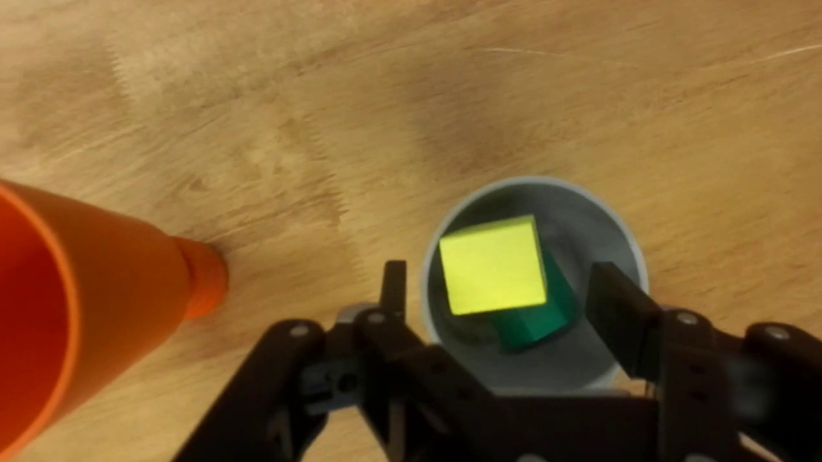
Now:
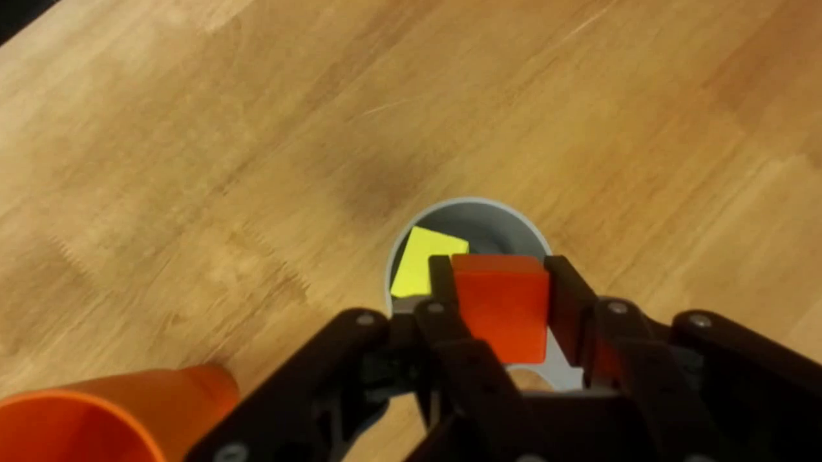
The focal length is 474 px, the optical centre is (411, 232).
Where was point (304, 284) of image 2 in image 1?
[342, 207]
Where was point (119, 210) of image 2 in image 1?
[186, 44]
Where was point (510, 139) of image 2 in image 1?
[644, 148]
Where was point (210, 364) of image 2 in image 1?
[210, 246]
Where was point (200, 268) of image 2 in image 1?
[241, 142]
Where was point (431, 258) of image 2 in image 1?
moved
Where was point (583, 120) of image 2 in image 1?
[744, 162]
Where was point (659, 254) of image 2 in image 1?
hidden
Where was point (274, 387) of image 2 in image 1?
on the gripper
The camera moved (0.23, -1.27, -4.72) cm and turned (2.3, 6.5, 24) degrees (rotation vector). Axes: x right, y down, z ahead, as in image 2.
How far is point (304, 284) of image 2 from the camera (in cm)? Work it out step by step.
Same point in image 1: (342, 207)
Lens distortion: small
Without the rotation = (342, 207) rotated by (-2.3, -6.5, -24) degrees = (287, 267)
Shift in x = 287 - 304 = -17 px
Pixels from centre = 287 - 411 = -124 px
Depth = (focal length * move right - pixels from centre * move ahead) / shift = (474 * 0.23 - (-124) * (-4.72)) / (-17) = (109.02 - 585.28) / (-17) = -476.26 / (-17) = 28.0 cm
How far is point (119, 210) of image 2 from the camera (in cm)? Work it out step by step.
Same point in image 1: (186, 44)
Lens distortion: small
Without the rotation = (186, 44) rotated by (-2.3, -6.5, -24) degrees = (62, 178)
Shift in x = 62 - 119 = -57 px
Pixels from centre = 62 - 411 = -349 px
Depth = (focal length * move right - pixels from centre * move ahead) / shift = (474 * 0.23 - (-349) * (-4.72)) / (-57) = (109.02 - 1647.28) / (-57) = -1538.26 / (-57) = 27.0 cm
